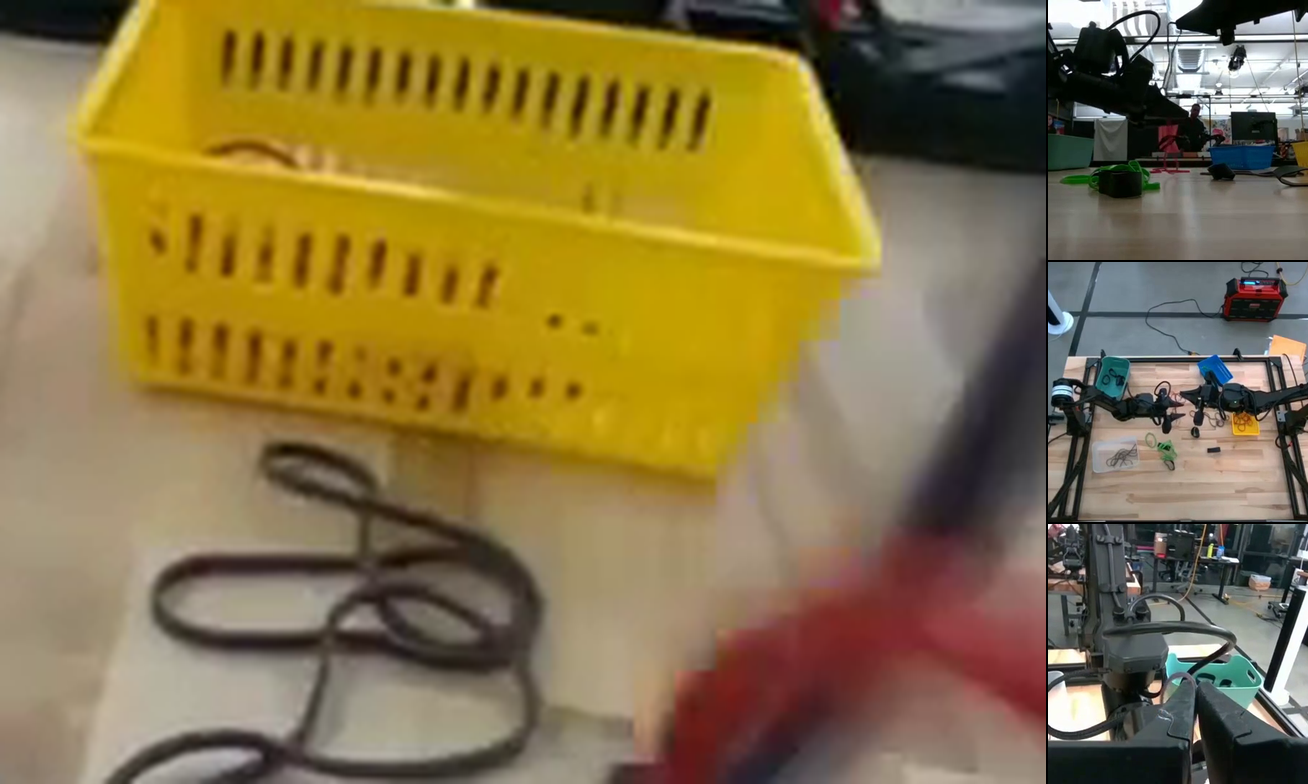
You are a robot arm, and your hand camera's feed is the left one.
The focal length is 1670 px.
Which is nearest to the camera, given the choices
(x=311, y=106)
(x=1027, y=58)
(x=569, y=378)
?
(x=569, y=378)

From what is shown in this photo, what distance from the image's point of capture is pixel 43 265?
0.379m

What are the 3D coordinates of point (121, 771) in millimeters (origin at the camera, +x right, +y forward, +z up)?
(-60, 242, -57)

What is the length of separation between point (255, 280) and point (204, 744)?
105 mm

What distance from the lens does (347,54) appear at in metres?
0.409

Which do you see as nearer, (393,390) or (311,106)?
(393,390)

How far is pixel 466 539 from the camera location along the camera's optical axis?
0.314m

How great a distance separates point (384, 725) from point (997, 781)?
0.332 feet

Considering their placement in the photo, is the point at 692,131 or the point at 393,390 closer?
the point at 393,390

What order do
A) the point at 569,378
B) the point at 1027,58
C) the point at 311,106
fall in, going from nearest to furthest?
the point at 569,378 < the point at 311,106 < the point at 1027,58

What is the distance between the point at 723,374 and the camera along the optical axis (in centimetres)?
33.6

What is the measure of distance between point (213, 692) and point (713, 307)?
0.121 metres

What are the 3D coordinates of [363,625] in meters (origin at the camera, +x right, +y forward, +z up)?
(-0.028, 0.288, -0.040)

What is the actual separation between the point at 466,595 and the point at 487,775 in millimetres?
46

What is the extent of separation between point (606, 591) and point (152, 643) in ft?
0.283

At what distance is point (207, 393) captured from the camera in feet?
1.127

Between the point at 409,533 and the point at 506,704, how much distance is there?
4.9 cm

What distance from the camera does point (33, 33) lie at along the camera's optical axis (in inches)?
19.88

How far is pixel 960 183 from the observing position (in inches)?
20.96

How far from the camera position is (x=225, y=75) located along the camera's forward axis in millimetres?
406

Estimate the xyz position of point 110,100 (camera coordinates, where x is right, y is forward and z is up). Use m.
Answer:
(-0.082, 0.330, 0.058)

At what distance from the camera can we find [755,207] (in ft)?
1.279
